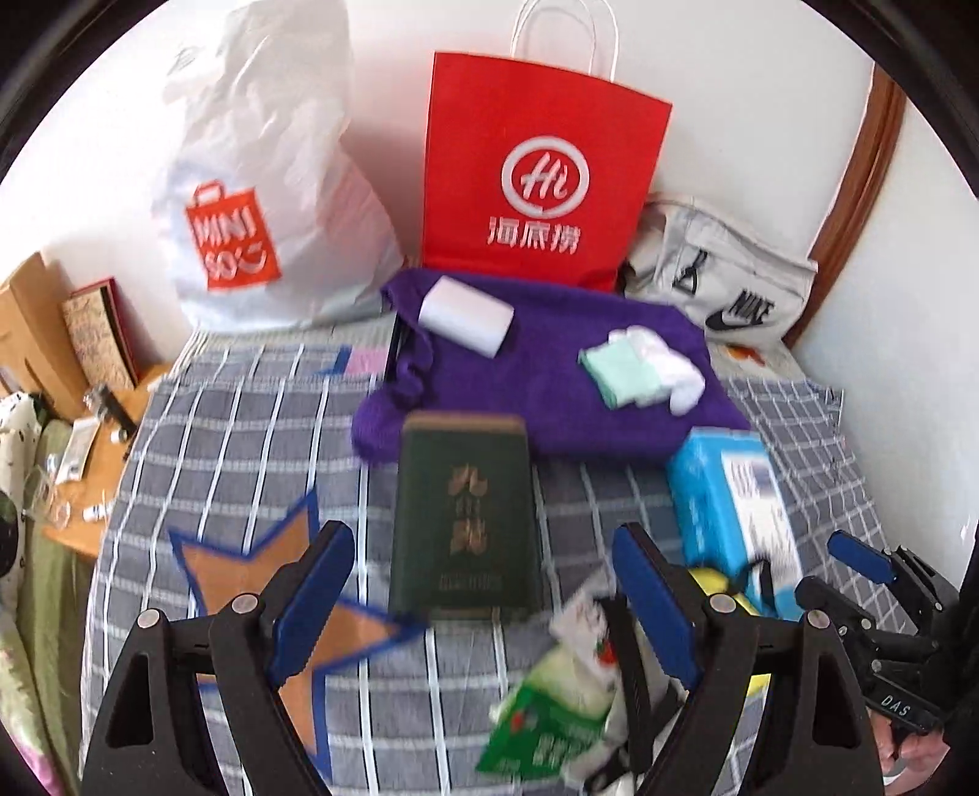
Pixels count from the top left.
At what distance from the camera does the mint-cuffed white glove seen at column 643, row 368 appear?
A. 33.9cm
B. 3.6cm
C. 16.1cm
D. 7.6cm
A. 33.9cm

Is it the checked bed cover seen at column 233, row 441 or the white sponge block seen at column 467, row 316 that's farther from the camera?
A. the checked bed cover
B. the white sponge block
B. the white sponge block

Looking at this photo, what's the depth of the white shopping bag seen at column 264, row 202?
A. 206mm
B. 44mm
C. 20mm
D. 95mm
A. 206mm

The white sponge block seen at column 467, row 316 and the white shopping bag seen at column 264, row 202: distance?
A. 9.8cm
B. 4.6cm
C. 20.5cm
C. 20.5cm

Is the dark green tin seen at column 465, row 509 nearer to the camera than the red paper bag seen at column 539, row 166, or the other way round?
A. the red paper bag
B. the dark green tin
B. the dark green tin

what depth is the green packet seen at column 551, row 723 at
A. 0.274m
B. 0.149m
B. 0.149m

